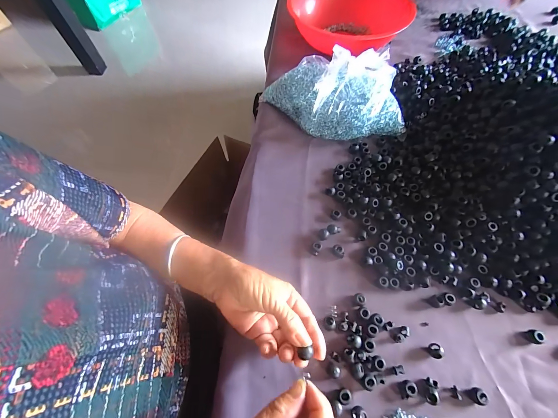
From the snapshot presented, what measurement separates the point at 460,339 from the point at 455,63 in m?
0.49

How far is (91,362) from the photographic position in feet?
0.66

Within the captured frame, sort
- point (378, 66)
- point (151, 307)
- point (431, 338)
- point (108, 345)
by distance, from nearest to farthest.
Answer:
point (108, 345), point (151, 307), point (431, 338), point (378, 66)

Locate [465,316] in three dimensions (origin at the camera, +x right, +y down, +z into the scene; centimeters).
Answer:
(22.7, 13.0, 30.4)

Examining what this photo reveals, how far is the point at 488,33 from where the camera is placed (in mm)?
543

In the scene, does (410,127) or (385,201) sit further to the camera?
(410,127)

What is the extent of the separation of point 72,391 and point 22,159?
183 mm

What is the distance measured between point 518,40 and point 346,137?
1.431 ft

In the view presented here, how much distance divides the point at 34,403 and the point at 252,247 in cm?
23.3

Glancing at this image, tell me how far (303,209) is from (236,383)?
236 millimetres

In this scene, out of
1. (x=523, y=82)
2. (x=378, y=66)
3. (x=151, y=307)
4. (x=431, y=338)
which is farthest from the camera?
(x=378, y=66)

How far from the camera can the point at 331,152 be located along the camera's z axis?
428 millimetres

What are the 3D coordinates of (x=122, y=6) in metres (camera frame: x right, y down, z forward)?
(-0.939, -1.216, 1.490)

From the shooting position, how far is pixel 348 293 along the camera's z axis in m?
0.32

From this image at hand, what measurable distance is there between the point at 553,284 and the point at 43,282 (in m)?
0.52

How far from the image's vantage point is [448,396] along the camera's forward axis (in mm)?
269

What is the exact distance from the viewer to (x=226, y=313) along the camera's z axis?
27.3cm

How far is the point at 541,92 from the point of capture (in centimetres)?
33.2

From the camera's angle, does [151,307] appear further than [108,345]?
Yes

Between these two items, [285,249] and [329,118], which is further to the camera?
[329,118]

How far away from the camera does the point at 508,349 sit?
289 millimetres

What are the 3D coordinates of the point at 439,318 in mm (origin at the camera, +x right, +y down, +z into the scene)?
(196, 134, 304)

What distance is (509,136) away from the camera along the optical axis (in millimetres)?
328
